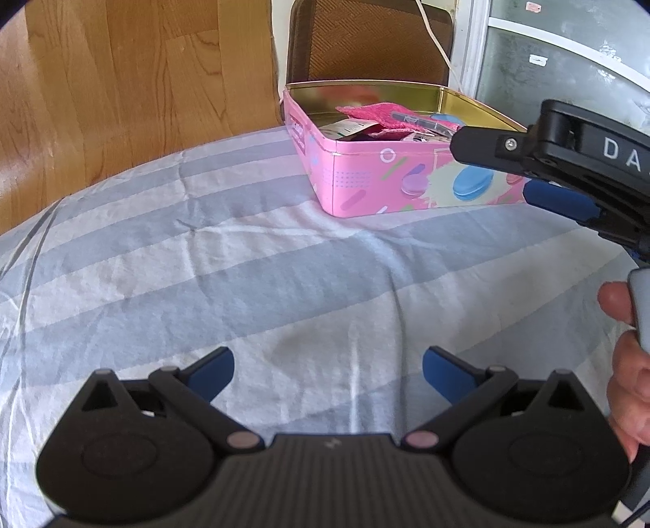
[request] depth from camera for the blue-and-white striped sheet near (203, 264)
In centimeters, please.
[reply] 21.1 centimeters.
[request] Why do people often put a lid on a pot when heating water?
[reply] A lid traps heat and steam, so the water boils faster.
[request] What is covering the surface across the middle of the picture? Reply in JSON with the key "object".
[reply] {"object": "striped sheet"}
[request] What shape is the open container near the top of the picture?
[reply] Rectangular with rounded corners
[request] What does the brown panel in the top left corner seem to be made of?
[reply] Wood or wood-look laminate
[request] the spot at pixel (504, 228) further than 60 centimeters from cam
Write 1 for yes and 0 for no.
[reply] 0
